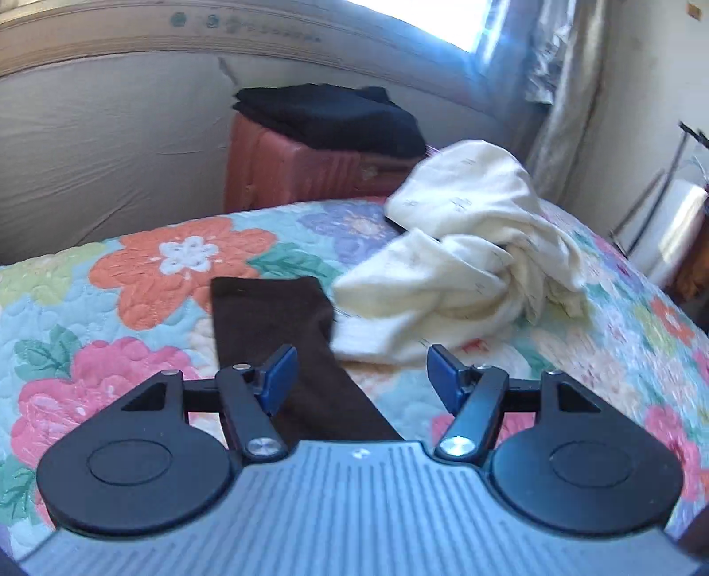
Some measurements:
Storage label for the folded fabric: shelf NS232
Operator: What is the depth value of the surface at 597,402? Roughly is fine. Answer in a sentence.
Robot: The surface at 597,402 sits about 0.07 m away.
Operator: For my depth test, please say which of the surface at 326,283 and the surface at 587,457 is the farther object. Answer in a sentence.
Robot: The surface at 326,283 is farther.
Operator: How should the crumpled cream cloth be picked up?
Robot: Pinch a raised fold gently and lift slowly so the cloth doesn't snag or drag other items.
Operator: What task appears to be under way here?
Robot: It looks like clothes or fabrics on a bed are being sorted or folded.
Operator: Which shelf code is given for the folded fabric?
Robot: The folded fabric goes on shelf NS232.
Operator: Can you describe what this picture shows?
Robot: A gripper is held over a bed with a floral quilted cover, on which lie a crumpled cream cloth and a dark cloth, with a reddish case topped by folded black fabric behind them.
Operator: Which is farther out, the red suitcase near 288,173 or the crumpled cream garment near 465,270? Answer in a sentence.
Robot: The red suitcase, it's more distant.
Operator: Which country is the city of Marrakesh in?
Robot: Marrakesh is in Morocco.
